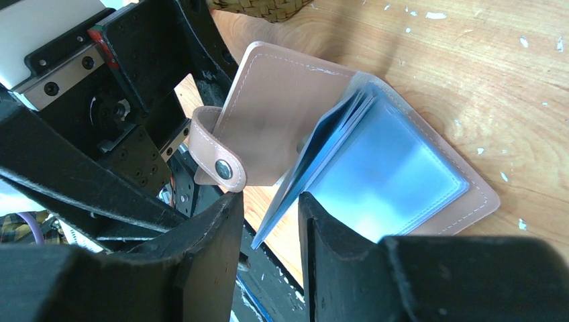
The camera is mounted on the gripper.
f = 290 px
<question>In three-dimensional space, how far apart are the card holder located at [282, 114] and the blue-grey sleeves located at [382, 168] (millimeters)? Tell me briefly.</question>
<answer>They're about 63 mm apart.</answer>
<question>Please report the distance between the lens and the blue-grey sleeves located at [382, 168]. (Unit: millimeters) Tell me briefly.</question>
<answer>Roughly 159 mm.</answer>
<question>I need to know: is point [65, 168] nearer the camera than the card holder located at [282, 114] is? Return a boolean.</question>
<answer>True</answer>
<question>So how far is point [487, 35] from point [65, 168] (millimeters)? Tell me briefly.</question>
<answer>179 mm</answer>
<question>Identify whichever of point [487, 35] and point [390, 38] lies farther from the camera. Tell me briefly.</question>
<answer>That's point [390, 38].</answer>
